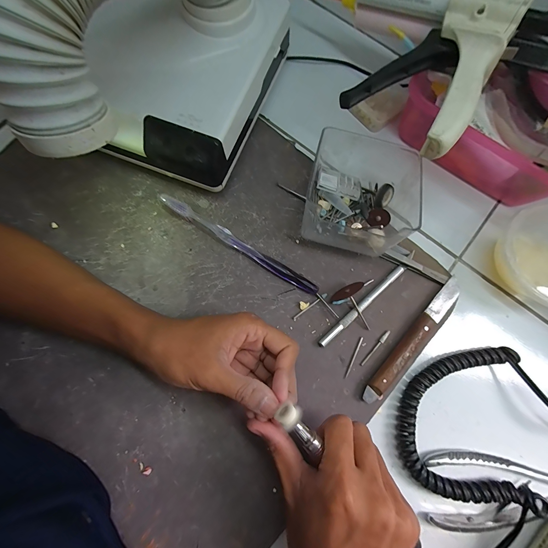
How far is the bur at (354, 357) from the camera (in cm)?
25.8
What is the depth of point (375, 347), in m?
0.258
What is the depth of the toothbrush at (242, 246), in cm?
27.4
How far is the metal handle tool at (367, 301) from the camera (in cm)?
26.9
